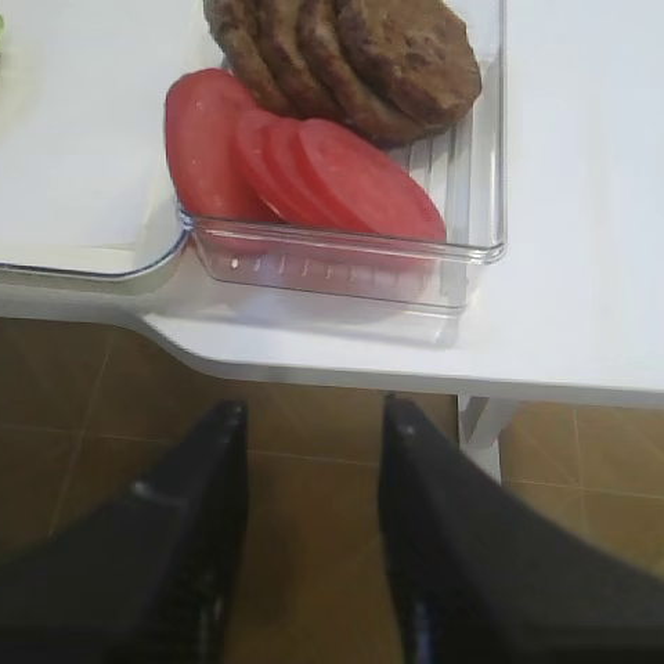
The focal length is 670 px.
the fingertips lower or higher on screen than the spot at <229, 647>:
higher
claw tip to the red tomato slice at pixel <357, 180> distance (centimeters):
19.2
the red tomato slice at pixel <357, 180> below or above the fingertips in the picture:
above
